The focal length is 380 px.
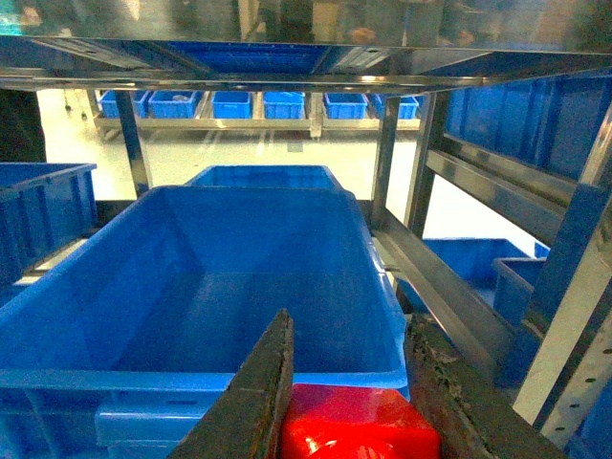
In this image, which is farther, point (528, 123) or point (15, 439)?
point (528, 123)

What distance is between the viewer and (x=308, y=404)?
79 millimetres

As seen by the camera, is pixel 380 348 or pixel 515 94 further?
pixel 515 94

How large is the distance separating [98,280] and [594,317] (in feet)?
1.787

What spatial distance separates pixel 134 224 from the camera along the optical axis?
52.6 centimetres

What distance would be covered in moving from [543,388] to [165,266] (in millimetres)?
552

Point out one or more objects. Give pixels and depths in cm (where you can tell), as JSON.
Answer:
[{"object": "red block", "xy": [360, 429], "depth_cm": 7.0}, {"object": "big blue crate", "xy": [200, 382]}]

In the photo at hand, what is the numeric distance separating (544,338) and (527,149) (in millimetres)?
456

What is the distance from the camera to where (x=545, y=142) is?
24.65 inches

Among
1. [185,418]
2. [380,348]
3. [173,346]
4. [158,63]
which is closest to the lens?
[185,418]

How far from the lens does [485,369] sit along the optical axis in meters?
0.514

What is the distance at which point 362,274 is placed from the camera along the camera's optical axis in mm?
453

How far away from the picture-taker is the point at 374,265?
1.330 feet

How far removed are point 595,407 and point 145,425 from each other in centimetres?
61.4

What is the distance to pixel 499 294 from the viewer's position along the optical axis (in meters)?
0.827

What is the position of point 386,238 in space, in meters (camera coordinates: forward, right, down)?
(1.013, 0.202, -0.002)

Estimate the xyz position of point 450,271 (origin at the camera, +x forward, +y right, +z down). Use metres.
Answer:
(0.674, 0.247, 0.056)

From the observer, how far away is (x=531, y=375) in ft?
1.306
